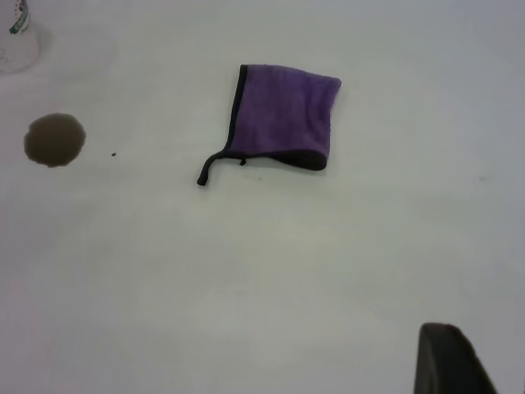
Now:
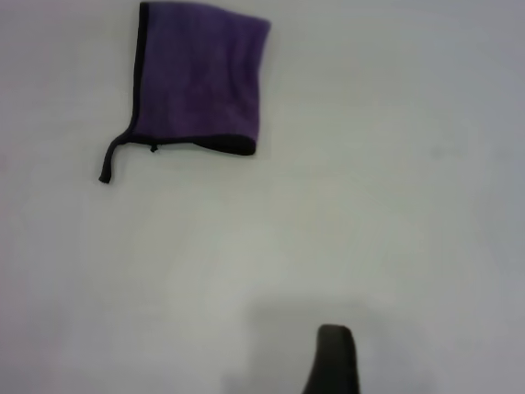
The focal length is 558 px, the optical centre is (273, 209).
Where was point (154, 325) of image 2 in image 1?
[233, 299]
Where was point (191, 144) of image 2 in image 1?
[273, 160]
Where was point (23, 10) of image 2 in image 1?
[152, 70]
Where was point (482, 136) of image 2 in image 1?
out of view
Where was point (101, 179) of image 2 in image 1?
[198, 182]
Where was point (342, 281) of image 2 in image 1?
[403, 276]
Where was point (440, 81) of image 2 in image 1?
[484, 127]
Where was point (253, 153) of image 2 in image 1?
[324, 168]
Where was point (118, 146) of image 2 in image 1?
[215, 160]
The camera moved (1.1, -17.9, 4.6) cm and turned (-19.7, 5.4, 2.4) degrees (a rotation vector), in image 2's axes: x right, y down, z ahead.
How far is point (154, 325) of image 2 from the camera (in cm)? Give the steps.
Same point in image 1: (233, 299)
Lens distortion: small
Corrected for the turn = (233, 299) rotated by (19.7, -5.4, -2.4) degrees = (179, 108)
Parallax in y = 108 - 325 = -217 px
Pixels from centre = 108 - 209 = -101 px
Depth = (focal length × move down - pixels from centre × move ahead) / parallax = (558 × (-17.9) - (-101) × 4.6) / (-217) = (-9988.2 - (-464.6)) / (-217) = -9523.6 / (-217) = 43.9 cm
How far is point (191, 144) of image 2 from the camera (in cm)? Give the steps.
Same point in image 1: (273, 160)
Lens distortion: small
Corrected for the turn = (273, 160) rotated by (19.7, -5.4, -2.4) degrees = (211, -48)
Parallax in y = -48 - 144 = -192 px
Pixels from centre = -48 - 209 = -257 px
Depth = (focal length × move down - pixels from centre × move ahead) / parallax = (558 × (-17.9) - (-257) × 4.6) / (-192) = (-9988.2 - (-1182.2)) / (-192) = -8806 / (-192) = 45.9 cm
